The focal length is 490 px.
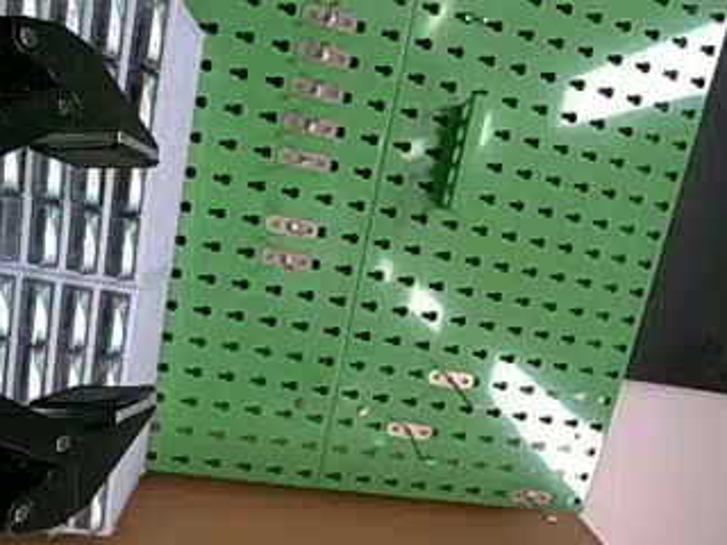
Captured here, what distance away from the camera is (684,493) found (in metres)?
1.209

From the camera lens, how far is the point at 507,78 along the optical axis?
72.4cm

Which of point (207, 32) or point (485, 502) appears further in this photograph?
point (485, 502)

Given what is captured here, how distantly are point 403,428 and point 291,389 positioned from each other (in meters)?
0.196

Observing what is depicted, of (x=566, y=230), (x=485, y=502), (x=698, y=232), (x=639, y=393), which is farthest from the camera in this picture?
(x=698, y=232)

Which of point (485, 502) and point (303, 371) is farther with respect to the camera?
point (485, 502)

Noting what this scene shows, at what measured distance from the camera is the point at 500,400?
822mm

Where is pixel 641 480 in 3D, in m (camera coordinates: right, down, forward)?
(0.680, 0.508, 1.175)

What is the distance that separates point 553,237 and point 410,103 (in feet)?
1.005

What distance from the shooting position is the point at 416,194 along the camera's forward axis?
0.736m

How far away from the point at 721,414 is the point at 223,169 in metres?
1.288

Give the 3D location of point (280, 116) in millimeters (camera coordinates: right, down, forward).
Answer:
(-116, -220, 694)

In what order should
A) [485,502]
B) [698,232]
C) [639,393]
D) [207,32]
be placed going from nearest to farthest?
[207,32], [485,502], [639,393], [698,232]

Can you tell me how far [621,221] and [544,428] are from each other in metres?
0.371

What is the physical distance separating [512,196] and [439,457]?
1.475ft

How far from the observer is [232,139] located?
2.277ft

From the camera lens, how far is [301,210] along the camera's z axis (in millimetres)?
722

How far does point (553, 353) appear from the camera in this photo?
0.815 meters

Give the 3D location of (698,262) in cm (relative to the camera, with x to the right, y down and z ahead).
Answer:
(118.2, -3.6, 170.2)

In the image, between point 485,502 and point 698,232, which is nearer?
point 485,502

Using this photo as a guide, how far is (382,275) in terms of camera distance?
0.761 m

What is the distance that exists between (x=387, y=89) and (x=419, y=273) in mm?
276

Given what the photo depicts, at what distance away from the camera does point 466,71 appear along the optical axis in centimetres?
71.6
